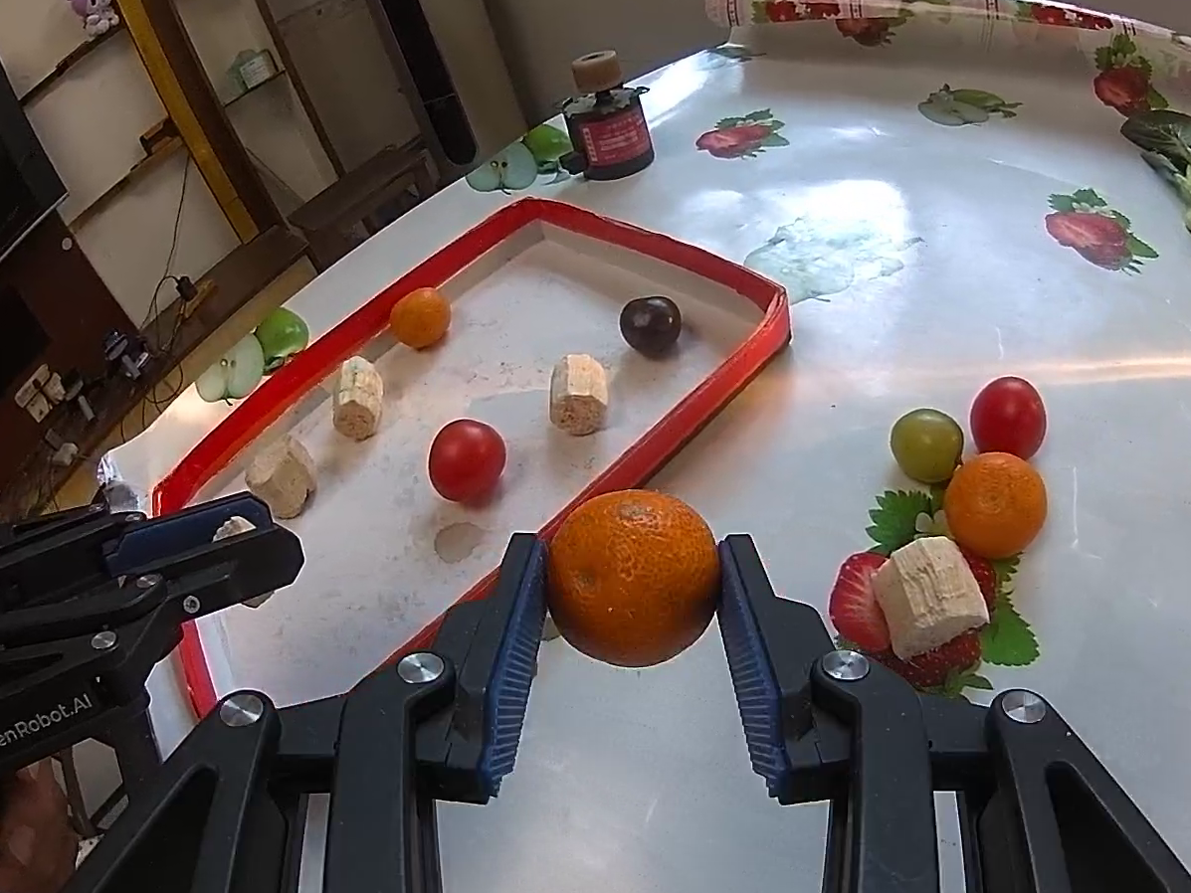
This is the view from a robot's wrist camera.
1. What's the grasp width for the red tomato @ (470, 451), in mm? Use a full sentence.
The real-world width of the red tomato @ (470, 451) is close to 31mm.
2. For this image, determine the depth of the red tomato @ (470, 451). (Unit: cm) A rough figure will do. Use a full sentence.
The camera sees the red tomato @ (470, 451) at a depth of 24cm.
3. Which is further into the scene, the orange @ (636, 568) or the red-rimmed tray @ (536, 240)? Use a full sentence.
Between the orange @ (636, 568) and the red-rimmed tray @ (536, 240), the greater distance from the camera belongs to the red-rimmed tray.
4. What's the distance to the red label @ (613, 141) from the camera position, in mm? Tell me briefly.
From the lens, the red label @ (613, 141) is about 414mm away.
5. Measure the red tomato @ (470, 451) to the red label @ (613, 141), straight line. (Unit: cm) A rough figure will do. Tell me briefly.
The red tomato @ (470, 451) and the red label @ (613, 141) are 27cm apart.
